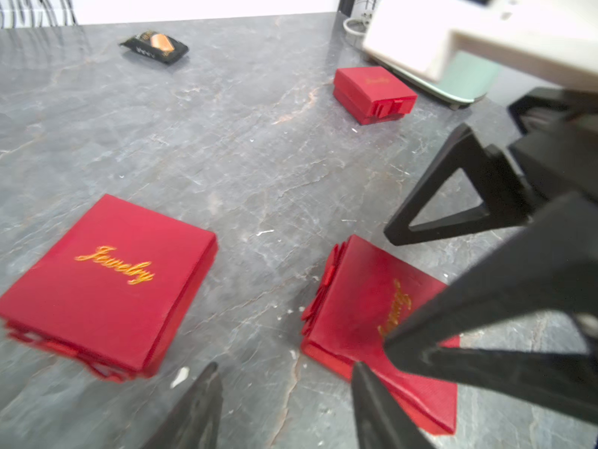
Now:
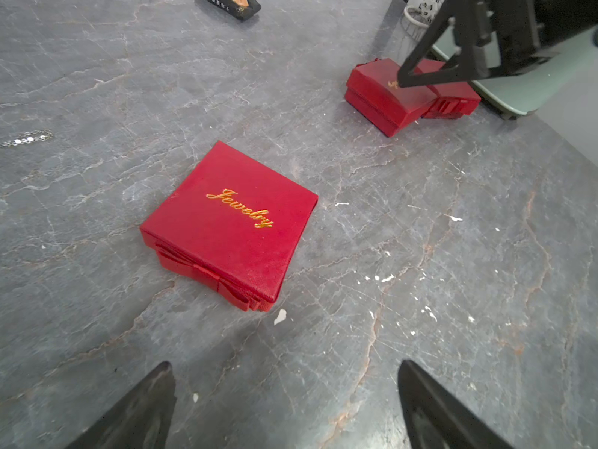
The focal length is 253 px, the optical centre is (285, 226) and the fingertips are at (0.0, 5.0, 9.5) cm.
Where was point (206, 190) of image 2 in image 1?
[77, 253]
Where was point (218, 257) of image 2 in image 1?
[78, 328]
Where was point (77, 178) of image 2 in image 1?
out of view
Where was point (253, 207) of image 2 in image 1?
[132, 261]
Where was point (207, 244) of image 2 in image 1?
[67, 316]
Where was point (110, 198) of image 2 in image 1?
out of view
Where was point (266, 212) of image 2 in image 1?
[148, 264]
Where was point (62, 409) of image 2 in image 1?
out of view
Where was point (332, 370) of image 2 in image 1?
[240, 432]
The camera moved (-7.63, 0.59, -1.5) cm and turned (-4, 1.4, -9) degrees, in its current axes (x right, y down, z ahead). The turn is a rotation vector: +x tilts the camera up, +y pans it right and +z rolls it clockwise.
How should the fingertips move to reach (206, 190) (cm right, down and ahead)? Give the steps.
In image 1: (77, 253)
Lens distortion: small
Without the rotation = (77, 253) rotated by (4, -1.4, 9) degrees = (66, 202)
Parallax in x = 66 - 206 = -140 px
Pixels from centre = 66 - 285 = -219 px
Depth = (focal length × move right - pixels from centre × move ahead) / parallax = (253 × (-7.63) - (-219) × (-1.5)) / (-140) = (-1930.39 - 328.5) / (-140) = -2258.89 / (-140) = 16.1 cm
Right of the camera ≈ -5.0 cm
Down from the camera ≈ -2.1 cm
From the fingertips = (right, down, depth) - fingertips = (-5.0, -2.1, 16.1) - (0.0, 5.0, 9.5) = (-5.0, -7.1, 6.6) cm
Would closing now pinch that exact spot? no
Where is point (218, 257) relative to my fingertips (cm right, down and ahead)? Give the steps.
In image 1: (78, 328)
Lens distortion: small
Without the rotation = (78, 328) rotated by (4, -1.4, 9) degrees = (60, 276)
Parallax in x = 60 - 218 = -158 px
Pixels from centre = 60 - 285 = -225 px
Depth = (focal length × move right - pixels from centre × move ahead) / parallax = (253 × (-7.63) - (-225) × (-1.5)) / (-158) = (-1930.39 - 337.5) / (-158) = -2267.89 / (-158) = 14.4 cm
Right of the camera ≈ -3.8 cm
Down from the camera ≈ 1.6 cm
From the fingertips = (right, down, depth) - fingertips = (-3.8, 1.6, 14.4) - (0.0, 5.0, 9.5) = (-3.8, -3.4, 4.9) cm
Would closing now pinch that exact spot? no
